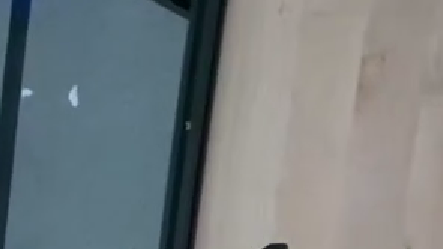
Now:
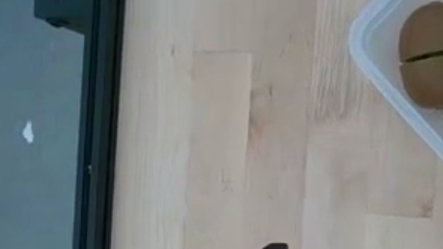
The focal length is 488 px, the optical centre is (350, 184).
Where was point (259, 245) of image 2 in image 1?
[357, 216]
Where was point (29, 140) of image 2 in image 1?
[73, 103]
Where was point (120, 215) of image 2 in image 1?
[213, 175]
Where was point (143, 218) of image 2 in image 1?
[236, 180]
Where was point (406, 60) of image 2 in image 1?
out of view
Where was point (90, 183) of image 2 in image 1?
[187, 140]
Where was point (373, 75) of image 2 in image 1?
out of view
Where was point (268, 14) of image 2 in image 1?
out of view
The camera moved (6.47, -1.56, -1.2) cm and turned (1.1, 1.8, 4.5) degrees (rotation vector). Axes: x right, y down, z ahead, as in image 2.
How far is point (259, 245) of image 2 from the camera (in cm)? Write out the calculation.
In image 1: (357, 216)
Lens distortion: small
Without the rotation = (357, 216) rotated by (-1.1, -1.8, -4.5) degrees = (345, 225)
Disparity in x = 345 - 259 = 86 px
Pixels from centre = 345 - 350 = -5 px
Depth = (focal length * move right - pixels from centre * move ahead) / disparity = (488 * 6.47 - (-5) * (-1.2)) / 86 = (3157.36 - 6) / 86 = 3151.36 / 86 = 36.6 cm
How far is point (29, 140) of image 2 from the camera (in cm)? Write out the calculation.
In image 1: (73, 103)
Lens distortion: too large to triangulate
Depth: about 136.5 cm
